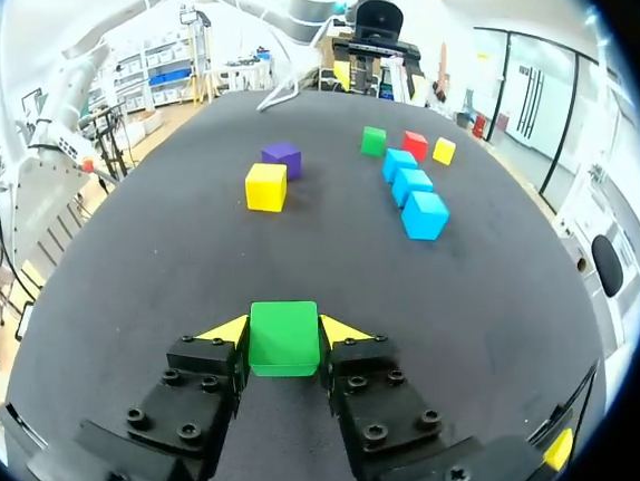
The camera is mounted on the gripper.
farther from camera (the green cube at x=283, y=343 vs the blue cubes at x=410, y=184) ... The blue cubes
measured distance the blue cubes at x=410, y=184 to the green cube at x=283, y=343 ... 178 millimetres
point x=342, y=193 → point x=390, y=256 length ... 84 millimetres
